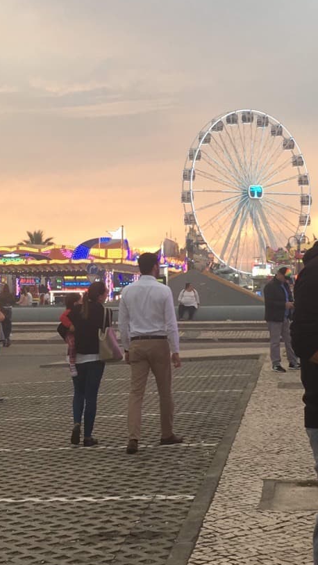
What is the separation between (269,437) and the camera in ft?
28.9

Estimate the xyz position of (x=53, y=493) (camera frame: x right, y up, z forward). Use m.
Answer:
(-0.76, -1.53, 6.76)

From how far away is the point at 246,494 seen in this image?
6.43m

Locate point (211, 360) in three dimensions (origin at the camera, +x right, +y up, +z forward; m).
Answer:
(1.09, -1.62, 19.40)

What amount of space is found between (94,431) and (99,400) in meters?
2.87

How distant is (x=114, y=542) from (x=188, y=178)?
5486 centimetres

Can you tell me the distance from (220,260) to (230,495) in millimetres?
53565

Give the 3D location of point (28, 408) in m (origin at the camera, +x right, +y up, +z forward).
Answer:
(-1.68, -1.63, 12.02)

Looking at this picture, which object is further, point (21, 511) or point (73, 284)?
point (73, 284)

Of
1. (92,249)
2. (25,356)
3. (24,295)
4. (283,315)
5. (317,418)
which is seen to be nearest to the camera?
(317,418)

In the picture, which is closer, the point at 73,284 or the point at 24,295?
the point at 24,295

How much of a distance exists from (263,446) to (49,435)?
2.45 meters

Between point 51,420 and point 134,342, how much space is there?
2.54 meters

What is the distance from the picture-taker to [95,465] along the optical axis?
25.8 feet

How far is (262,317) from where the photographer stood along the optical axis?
3864 centimetres

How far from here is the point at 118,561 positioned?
4.98 m

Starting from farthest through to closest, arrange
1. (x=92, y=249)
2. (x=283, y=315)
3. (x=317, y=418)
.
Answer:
(x=92, y=249) → (x=283, y=315) → (x=317, y=418)

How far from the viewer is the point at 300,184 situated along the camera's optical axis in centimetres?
6211

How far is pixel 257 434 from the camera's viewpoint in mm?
8973

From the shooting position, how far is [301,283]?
3.91 meters

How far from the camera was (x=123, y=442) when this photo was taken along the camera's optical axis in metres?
9.16

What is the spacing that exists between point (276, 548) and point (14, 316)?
3732 cm

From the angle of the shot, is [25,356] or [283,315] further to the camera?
[25,356]
